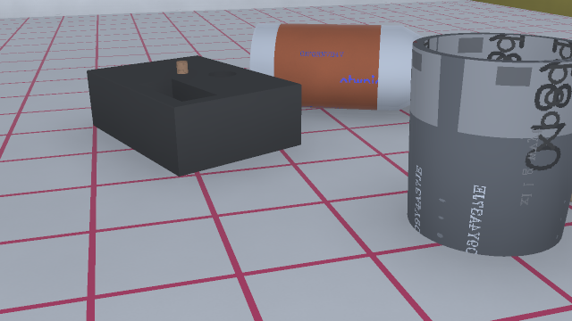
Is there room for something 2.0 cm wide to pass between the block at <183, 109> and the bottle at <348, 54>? no
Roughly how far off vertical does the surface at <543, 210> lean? approx. 2°
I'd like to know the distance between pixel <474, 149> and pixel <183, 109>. approx. 13.5 cm
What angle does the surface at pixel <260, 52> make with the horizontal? approx. 61°
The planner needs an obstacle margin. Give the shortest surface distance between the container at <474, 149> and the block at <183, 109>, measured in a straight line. approx. 8.6 cm
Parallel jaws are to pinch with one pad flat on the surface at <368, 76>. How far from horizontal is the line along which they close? approx. 1°
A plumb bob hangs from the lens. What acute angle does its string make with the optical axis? approx. 70°
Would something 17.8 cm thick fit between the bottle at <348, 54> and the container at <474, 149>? no
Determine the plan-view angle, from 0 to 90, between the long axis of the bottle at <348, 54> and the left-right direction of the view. approx. 9°
